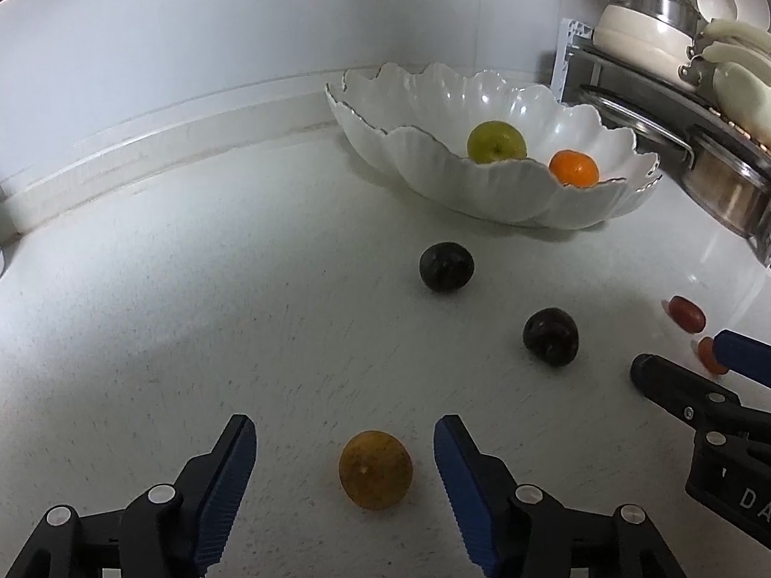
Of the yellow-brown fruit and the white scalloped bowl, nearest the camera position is the yellow-brown fruit.
